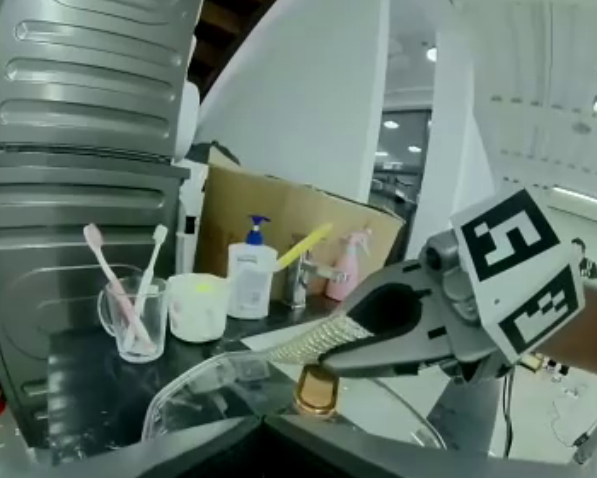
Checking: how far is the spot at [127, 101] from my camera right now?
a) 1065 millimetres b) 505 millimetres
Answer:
b
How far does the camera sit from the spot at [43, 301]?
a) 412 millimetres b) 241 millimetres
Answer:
a
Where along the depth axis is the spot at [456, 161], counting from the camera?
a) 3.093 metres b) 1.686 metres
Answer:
b
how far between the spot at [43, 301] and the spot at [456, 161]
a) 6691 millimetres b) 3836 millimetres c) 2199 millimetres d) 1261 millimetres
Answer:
c
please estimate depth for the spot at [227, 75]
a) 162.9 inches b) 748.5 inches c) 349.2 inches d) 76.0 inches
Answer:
d
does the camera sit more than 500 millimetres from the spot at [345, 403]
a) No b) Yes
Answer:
a
